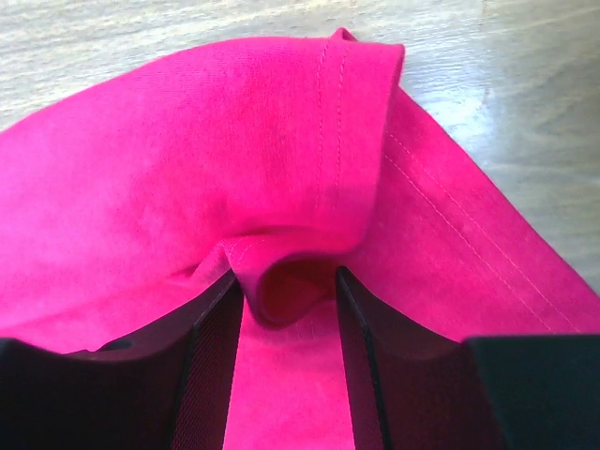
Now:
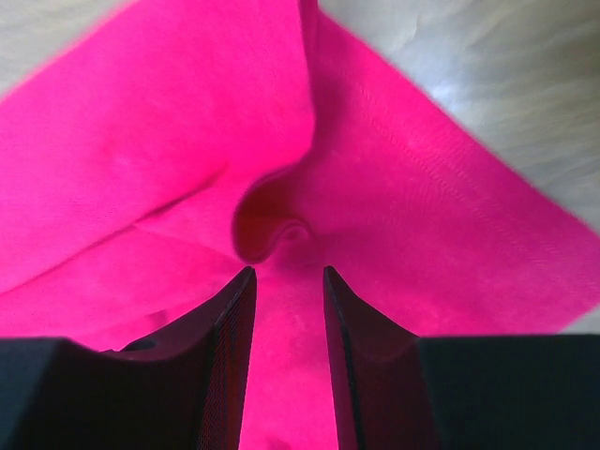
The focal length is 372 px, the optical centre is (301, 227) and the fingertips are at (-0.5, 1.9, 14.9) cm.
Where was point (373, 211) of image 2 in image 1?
[418, 291]
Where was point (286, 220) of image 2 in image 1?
[325, 290]
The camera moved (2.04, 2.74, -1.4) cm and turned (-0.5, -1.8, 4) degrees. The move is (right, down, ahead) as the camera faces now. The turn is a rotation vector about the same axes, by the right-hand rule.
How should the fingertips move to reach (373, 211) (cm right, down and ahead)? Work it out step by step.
In image 1: (418, 291)
Lens distortion: small
With the camera's turn undone = (418, 291) rotated by (0.5, 1.8, -4) degrees = (435, 280)
Parallax in y = 280 − 211 = 69 px
Pixels from centre = 280 − 227 = 53 px
Depth = (focal length × move down − pixels from centre × move ahead) / parallax = (372 × 2.74 − 53 × (-1.4)) / 69 = (1019.28 − (-74.2)) / 69 = 1093.48 / 69 = 15.8 cm
Right of the camera = (x − centre x) × depth / focal length = (373 − 301) × 15.8 / 372 = 3.1 cm
Down from the camera = (y − centre y) × depth / focal length = (211 − 227) × 15.8 / 372 = -0.7 cm
From the fingertips = (right, down, depth) − fingertips = (3.1, -0.7, 15.8) − (-0.5, 1.9, 14.9) = (3.6, -2.6, 0.9) cm
Between the fingers? no
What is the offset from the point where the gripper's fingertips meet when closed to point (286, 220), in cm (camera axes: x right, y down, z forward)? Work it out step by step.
In image 1: (325, 290)
Lens distortion: small
With the camera's turn undone = (325, 290) rotated by (0.5, 1.8, -4) degrees = (341, 285)
Parallax in y = 285 − 220 = 65 px
Pixels from centre = 285 − 227 = 58 px
Depth = (focal length × move down − pixels from centre × move ahead) / parallax = (372 × 2.74 − 58 × (-1.4)) / 65 = (1019.28 − (-81.2)) / 65 = 1100.48 / 65 = 16.9 cm
Right of the camera = (x − centre x) × depth / focal length = (286 − 301) × 16.9 / 372 = -0.7 cm
Down from the camera = (y − centre y) × depth / focal length = (220 − 227) × 16.9 / 372 = -0.3 cm
From the fingertips = (right, down, depth) − fingertips = (-0.7, -0.3, 16.9) − (-0.5, 1.9, 14.9) = (-0.2, -2.2, 2.0) cm
Between the fingers? no
